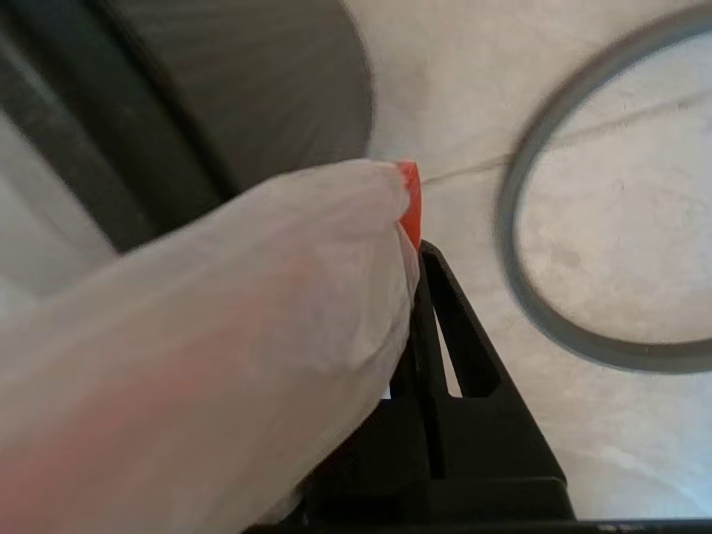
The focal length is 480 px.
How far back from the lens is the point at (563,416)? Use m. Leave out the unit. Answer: 0.420
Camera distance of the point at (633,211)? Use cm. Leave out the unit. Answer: 31.3
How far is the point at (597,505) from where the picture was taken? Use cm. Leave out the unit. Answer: 47.3
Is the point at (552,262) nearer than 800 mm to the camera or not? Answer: yes
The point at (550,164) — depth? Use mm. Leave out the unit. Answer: 305
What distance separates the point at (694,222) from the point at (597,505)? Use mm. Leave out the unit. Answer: 316
